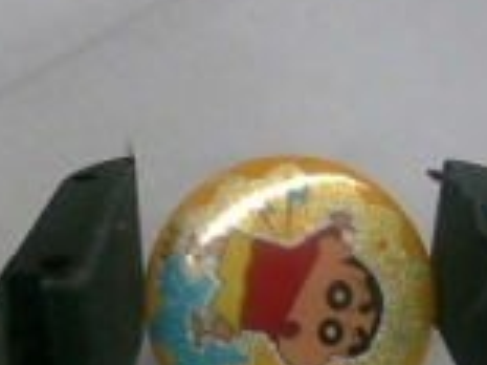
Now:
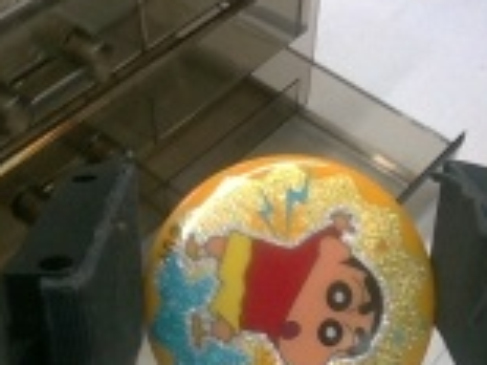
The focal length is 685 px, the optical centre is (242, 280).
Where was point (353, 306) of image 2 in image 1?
moved
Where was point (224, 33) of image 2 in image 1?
out of view
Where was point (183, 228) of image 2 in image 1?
moved
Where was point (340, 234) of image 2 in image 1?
moved
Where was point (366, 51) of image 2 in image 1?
out of view
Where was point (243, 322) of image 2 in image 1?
moved
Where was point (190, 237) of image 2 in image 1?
moved
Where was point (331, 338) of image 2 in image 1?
moved
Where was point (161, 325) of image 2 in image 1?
on the gripper
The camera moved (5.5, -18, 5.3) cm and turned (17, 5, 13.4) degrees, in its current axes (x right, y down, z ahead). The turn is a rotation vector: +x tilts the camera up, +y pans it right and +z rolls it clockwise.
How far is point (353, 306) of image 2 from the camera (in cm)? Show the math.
Match in image 1: it moved, so can't triangulate
Depth ≈ 9.6 cm
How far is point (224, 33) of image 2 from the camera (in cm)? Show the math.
Match in image 1: out of view, so can't triangulate
Depth ≈ 21.4 cm
